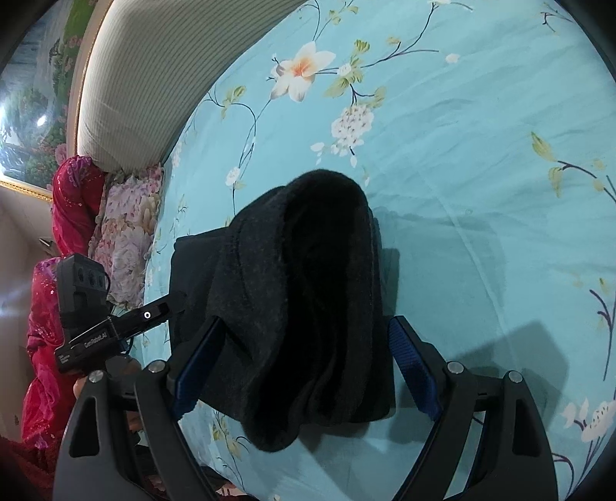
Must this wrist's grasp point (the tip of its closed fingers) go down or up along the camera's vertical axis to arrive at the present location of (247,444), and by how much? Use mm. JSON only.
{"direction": "down", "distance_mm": 149}

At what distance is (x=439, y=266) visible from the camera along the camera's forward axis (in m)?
0.110

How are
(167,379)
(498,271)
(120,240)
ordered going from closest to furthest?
1. (167,379)
2. (498,271)
3. (120,240)

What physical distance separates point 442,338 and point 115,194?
2.519 ft

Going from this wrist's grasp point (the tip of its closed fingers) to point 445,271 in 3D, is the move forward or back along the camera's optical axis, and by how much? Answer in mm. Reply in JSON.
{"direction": "back", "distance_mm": 22}

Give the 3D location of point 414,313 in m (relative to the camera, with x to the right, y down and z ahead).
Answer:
(0.057, 0.031, 0.114)

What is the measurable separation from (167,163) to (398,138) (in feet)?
1.890

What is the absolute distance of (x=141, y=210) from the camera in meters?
0.513

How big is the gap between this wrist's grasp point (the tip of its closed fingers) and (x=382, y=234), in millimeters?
66

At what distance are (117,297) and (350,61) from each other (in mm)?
722

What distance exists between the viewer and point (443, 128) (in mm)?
114

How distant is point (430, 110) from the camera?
0.397 feet

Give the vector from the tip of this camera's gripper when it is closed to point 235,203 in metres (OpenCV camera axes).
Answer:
(-0.085, -0.097, 0.135)

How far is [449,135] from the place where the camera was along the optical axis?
0.112m

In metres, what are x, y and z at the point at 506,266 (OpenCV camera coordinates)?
(0.095, 0.005, 0.083)

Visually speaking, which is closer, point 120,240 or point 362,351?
point 362,351

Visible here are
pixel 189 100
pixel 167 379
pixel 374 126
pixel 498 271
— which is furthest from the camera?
pixel 189 100

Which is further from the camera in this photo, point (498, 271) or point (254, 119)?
point (254, 119)

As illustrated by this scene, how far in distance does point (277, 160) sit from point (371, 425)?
23.6 centimetres

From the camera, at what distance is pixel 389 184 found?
138mm

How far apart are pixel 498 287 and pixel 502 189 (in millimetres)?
51

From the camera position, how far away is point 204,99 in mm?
366

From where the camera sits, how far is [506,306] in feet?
0.261

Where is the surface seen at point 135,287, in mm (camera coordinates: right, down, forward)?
(-453, 86, 505)

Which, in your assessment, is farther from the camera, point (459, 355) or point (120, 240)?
point (120, 240)

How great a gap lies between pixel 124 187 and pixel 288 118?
589 mm

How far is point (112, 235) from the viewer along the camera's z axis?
1.591 feet
